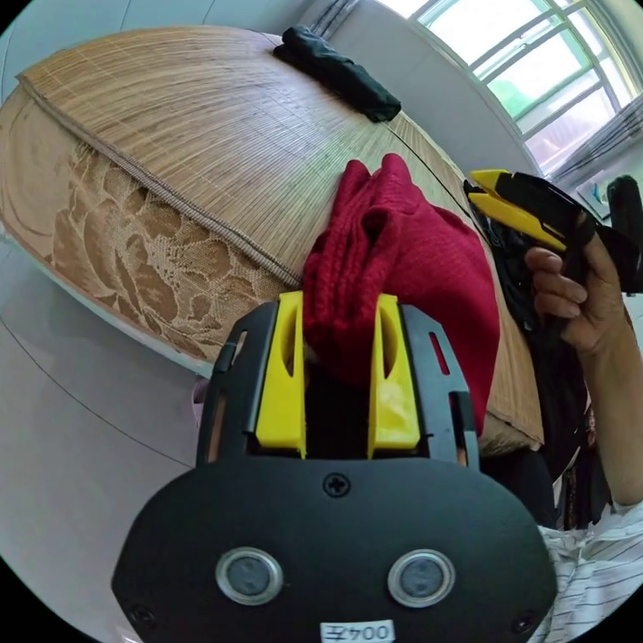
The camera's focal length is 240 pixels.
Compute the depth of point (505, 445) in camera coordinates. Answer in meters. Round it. Roughly 0.53 meters.
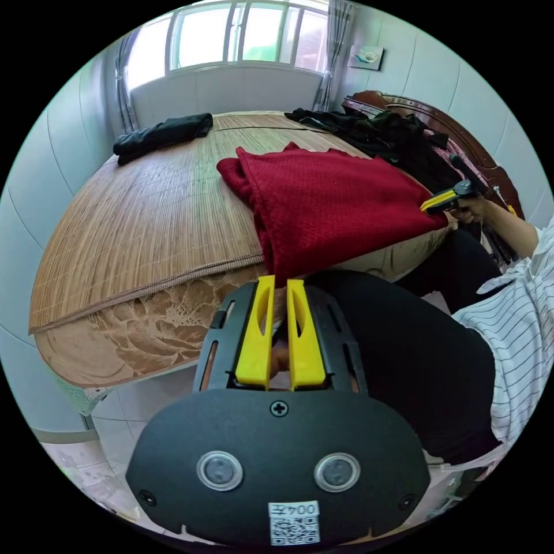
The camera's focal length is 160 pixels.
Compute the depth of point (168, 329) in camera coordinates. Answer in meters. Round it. Roughly 0.23 meters.
